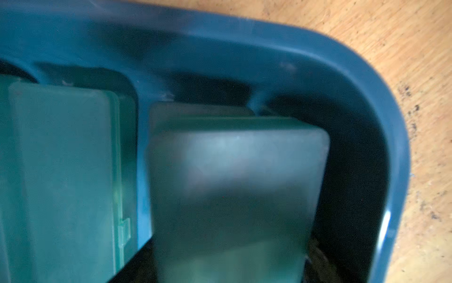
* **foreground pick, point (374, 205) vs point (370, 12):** Point (374, 205).
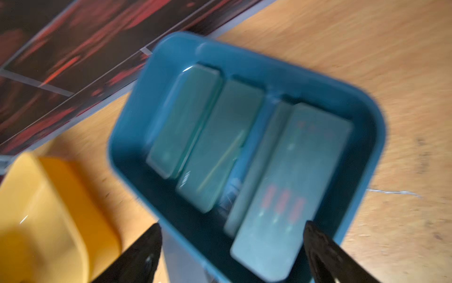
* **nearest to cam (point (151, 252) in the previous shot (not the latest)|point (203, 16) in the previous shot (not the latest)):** Point (203, 16) in the previous shot (not the latest).
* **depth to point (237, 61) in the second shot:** 23.8cm.
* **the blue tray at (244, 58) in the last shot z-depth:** 22.3cm.
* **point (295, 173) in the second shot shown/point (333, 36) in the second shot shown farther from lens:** Point (333, 36) in the second shot shown.
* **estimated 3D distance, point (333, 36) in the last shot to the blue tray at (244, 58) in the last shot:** 15.7cm.
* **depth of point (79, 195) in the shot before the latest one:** 11.2cm.
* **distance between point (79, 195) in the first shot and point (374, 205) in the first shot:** 17.2cm.
